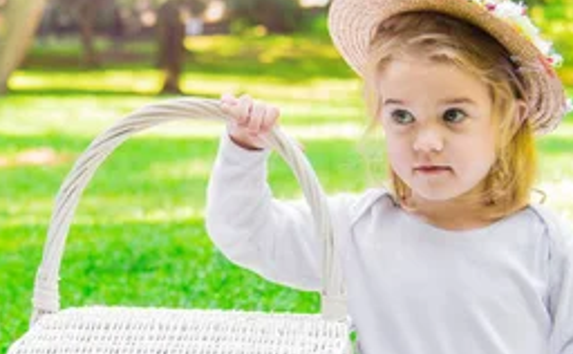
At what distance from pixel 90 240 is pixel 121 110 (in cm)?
1079

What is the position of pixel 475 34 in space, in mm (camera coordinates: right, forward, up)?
(416, 3249, 312)

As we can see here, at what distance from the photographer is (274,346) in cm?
285

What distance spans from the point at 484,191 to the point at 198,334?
81 centimetres

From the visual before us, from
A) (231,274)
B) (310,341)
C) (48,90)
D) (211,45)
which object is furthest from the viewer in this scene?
(211,45)

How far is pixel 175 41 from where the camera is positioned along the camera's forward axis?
23.4 m

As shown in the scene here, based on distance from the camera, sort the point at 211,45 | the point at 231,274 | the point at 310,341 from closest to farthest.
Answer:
the point at 310,341, the point at 231,274, the point at 211,45

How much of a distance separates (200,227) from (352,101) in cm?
1194

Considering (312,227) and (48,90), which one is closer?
(312,227)

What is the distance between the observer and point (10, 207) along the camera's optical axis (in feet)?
28.5

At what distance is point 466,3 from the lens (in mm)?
3145

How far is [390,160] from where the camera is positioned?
3213 millimetres

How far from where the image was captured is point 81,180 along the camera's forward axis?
309 centimetres

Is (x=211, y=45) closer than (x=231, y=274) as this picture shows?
No

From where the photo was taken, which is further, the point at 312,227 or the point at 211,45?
the point at 211,45

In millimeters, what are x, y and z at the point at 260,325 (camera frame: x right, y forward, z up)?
(-52, 2968, -302)

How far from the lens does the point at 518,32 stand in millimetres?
3162

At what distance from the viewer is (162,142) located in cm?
1316

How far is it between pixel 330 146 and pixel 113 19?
15.0 metres

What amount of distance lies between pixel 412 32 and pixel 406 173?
1.02 ft

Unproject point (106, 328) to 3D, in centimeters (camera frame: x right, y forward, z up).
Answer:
(-36, 294, -30)

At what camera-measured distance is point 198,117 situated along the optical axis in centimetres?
295

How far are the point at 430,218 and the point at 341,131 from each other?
10.8 meters
